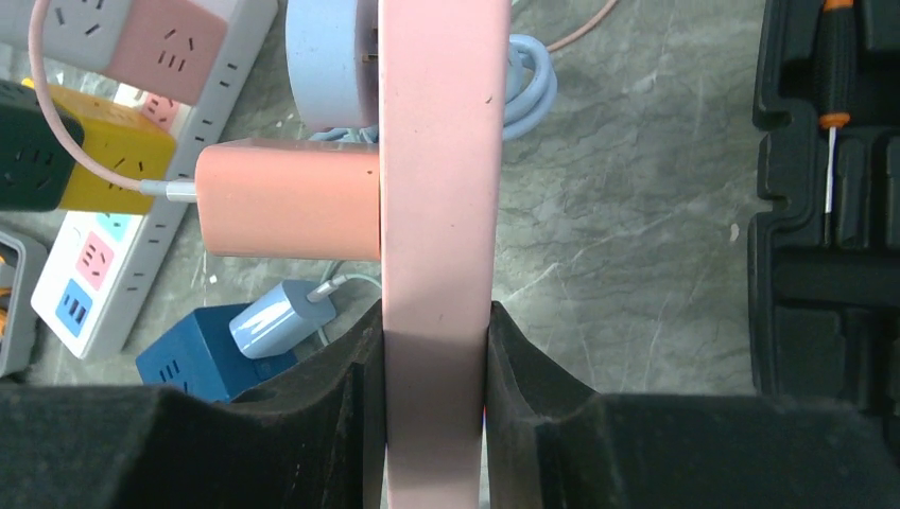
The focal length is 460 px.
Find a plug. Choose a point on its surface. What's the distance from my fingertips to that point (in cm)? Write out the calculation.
Where the fingertips would meet: pixel (440, 310), depth ~ 14.9 cm
Plug: pixel (282, 318), depth ~ 25.1 cm
Ahead = object depth - fingertip depth = 25.1 - 14.9 = 10.2 cm
Right of the fingertips ~ -9.0 cm
Down from the fingertips ~ 1.8 cm
Straight-line distance = sqrt(ahead**2 + right**2 + down**2) = sqrt(10.2**2 + (-9.0)**2 + 1.8**2) = 13.7 cm
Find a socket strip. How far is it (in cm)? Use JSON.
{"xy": [91, 323], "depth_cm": 33.3}
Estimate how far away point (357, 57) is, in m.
0.101
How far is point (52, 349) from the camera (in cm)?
40.2
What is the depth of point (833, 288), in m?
0.187
